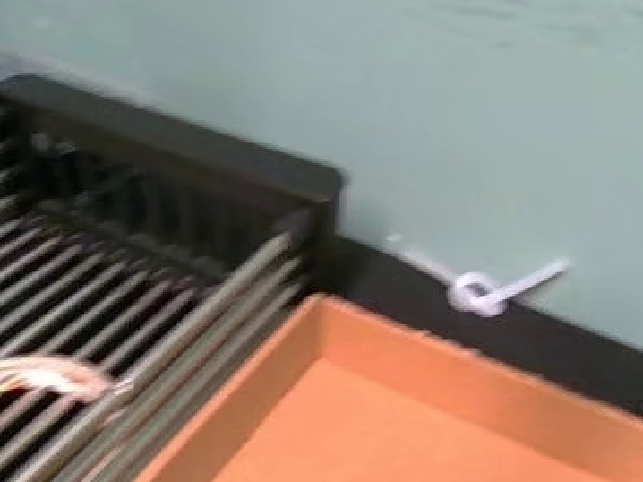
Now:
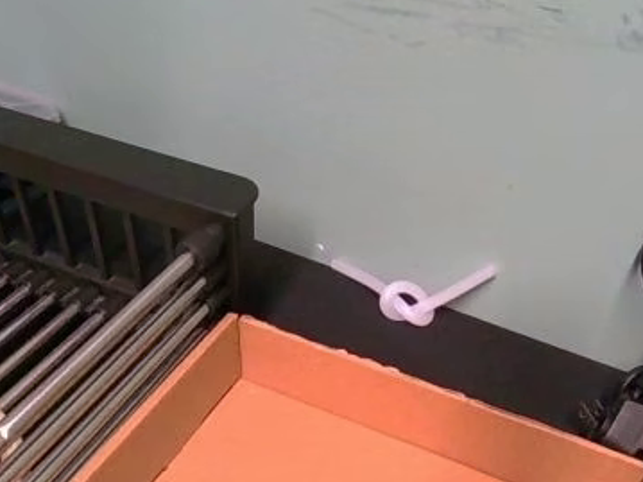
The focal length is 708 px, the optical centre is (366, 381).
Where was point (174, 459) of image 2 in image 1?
[257, 430]
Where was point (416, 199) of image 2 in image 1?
[491, 193]
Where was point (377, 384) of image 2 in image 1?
[452, 368]
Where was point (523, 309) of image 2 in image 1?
[591, 303]
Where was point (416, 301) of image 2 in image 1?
[487, 292]
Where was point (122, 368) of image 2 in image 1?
[220, 339]
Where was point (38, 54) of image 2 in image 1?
[133, 47]
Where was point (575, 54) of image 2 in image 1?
out of view
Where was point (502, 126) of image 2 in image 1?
[582, 124]
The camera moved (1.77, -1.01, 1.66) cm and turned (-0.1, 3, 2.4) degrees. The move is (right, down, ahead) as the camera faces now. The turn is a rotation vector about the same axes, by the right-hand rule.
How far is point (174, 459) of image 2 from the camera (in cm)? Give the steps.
In image 1: (257, 430)
Lens distortion: small
Without the rotation = (257, 430) rotated by (0.1, -3, -2.4) degrees = (221, 435)
Shift in x = 221 − 174 = 47 px
Pixels from centre = 221 − 366 = -145 px
Depth = (focal length × move right − pixels from centre × move ahead) ÷ shift = (708 × 1.77 − (-145) × 1.66) ÷ 47 = (1253.16 − (-240.7)) ÷ 47 = 1493.86 ÷ 47 = 31.8 cm
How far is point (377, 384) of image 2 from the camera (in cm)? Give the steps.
In image 1: (452, 368)
Lens distortion: small
Without the rotation = (452, 368) rotated by (0.1, -3, -2.4) degrees = (414, 364)
Shift in x = 414 − 377 = 37 px
Pixels from centre = 414 − 366 = 48 px
Depth = (focal length × move right − pixels from centre × move ahead) ÷ shift = (708 × 1.77 − 48 × 1.66) ÷ 37 = (1253.16 − 79.68) ÷ 37 = 1173.48 ÷ 37 = 31.7 cm
